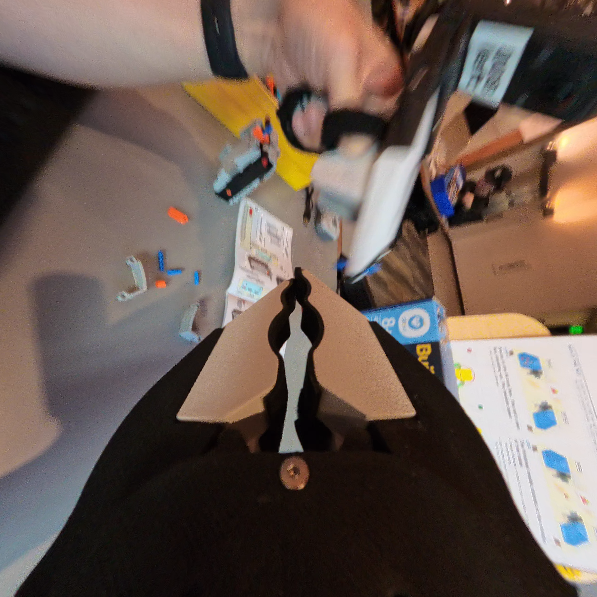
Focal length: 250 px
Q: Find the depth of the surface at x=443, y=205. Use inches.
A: From the lens, the surface at x=443, y=205 is about 83.0 inches away.
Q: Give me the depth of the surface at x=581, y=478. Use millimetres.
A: The surface at x=581, y=478 is at a depth of 328 millimetres.
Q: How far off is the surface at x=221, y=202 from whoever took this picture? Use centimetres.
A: The surface at x=221, y=202 is at a depth of 39.0 centimetres.
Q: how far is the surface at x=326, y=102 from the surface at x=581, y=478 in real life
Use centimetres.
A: Between the surface at x=581, y=478 and the surface at x=326, y=102, the distance is 53.4 centimetres.
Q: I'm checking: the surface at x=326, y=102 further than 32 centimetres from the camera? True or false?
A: false
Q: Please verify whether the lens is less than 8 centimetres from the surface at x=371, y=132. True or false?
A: false
